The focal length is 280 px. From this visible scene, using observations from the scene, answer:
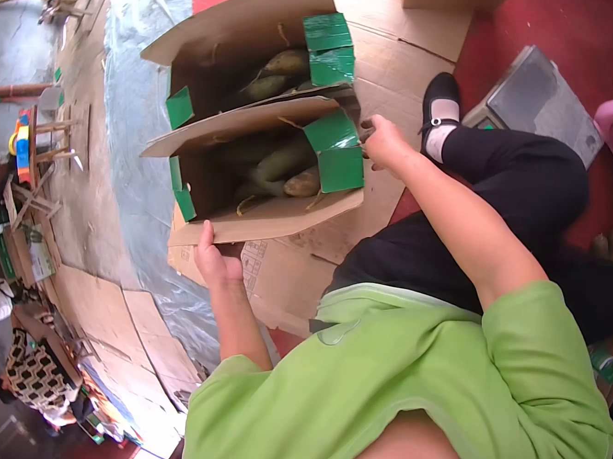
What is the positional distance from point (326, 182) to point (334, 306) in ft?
0.61

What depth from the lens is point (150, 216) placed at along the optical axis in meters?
0.90

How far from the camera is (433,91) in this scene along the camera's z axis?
1.840 feet

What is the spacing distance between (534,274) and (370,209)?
525mm

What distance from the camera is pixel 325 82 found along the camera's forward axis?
0.40 m

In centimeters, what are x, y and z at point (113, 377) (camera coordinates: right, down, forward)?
(-152.6, 116.1, 158.2)

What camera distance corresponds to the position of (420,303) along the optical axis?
0.32 m

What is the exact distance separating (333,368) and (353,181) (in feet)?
0.95

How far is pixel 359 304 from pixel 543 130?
565 mm

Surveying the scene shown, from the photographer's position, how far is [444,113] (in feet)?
1.76

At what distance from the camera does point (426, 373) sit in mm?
201

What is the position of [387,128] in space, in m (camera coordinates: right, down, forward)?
(0.112, -0.143, 0.367)

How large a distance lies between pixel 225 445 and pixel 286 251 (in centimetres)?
63.8

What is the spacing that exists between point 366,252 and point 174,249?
30.10 inches

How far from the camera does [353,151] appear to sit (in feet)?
1.35

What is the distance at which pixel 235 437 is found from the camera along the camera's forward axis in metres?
0.17

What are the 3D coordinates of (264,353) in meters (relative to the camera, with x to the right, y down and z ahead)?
(-0.069, 0.192, 0.405)

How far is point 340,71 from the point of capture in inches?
15.07
